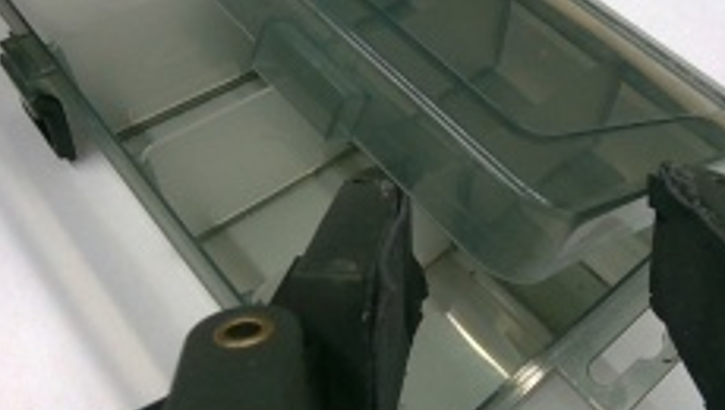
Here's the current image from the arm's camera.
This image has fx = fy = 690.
Operator: Could you tell me how far apart the point at (215, 39) and the point at (124, 285) really are? Report lengths in meters.
Robot: 0.094
Operator: Who's farther from the camera here, the point at (225, 156) or the point at (215, 39)?
Robot: point at (215, 39)
Operator: What is the depth value of the point at (124, 285)? Report lengths in meters.
Robot: 0.199
Operator: Please report the distance between the lens and the point at (14, 298). Report lengths in meters.
Robot: 0.198
Operator: Is the point at (105, 367) in front of the point at (77, 156), as seen from the camera? (Y/N)
Robot: Y
